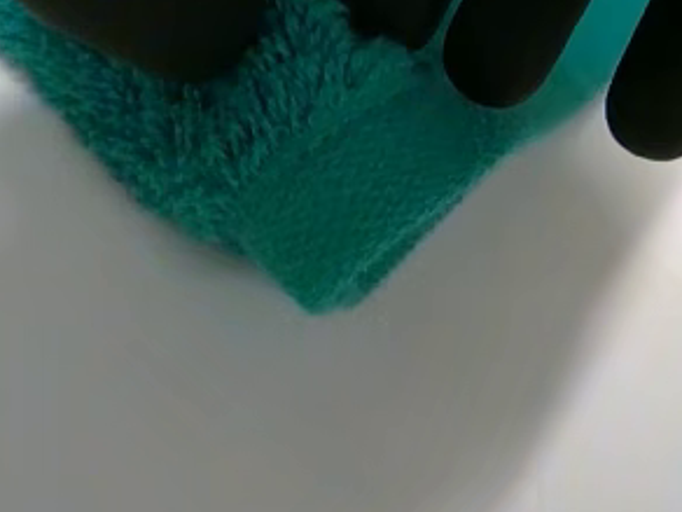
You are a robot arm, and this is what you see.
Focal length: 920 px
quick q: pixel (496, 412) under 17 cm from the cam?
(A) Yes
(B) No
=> A
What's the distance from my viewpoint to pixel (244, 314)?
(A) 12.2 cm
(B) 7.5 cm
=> A
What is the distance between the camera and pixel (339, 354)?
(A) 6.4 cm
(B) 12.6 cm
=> B
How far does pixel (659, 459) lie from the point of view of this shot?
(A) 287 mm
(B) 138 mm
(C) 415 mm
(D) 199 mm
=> B
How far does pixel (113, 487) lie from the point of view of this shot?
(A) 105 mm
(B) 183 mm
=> A
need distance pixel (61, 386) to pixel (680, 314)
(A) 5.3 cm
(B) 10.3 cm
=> B
